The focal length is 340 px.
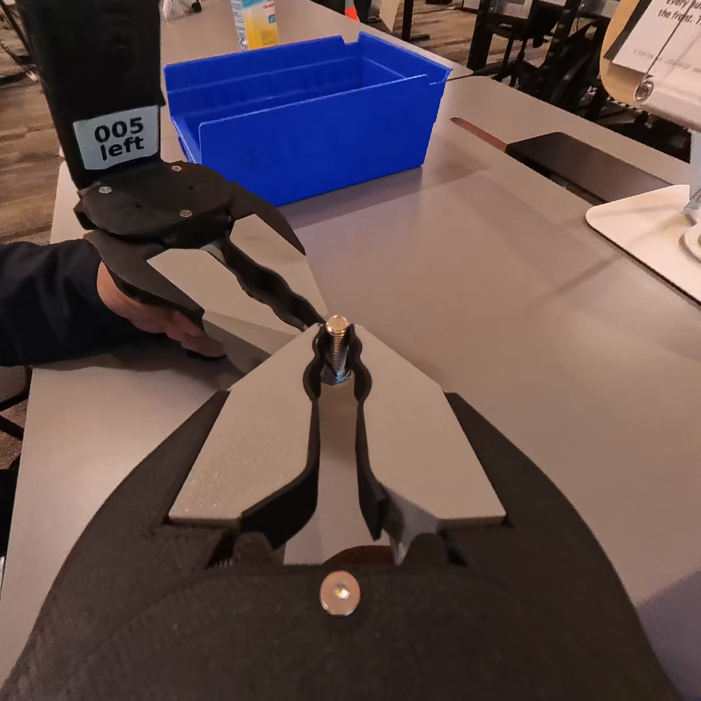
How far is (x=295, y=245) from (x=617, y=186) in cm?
44.8

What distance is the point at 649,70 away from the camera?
0.28m

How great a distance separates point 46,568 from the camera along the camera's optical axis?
183 mm

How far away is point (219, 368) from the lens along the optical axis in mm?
267

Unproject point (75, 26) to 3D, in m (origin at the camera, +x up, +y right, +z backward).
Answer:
(0.114, -0.097, -0.120)

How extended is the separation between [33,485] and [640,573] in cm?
36.3

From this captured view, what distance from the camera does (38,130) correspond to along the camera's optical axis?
2561 millimetres

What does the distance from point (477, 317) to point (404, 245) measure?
0.12m

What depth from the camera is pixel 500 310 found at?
30.2cm

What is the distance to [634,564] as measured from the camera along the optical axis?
0.19 m

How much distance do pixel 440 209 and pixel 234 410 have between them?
384 mm

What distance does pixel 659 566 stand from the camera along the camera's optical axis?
185mm

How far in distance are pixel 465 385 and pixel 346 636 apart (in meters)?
0.23

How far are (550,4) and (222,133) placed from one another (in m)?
0.82

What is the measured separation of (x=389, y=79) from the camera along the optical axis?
0.47m

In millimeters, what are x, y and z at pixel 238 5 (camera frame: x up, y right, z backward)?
(675, -222, -677)

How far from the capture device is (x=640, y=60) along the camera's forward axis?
0.924 feet

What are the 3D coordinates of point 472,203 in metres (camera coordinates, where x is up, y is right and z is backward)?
(0.172, 0.142, -0.409)
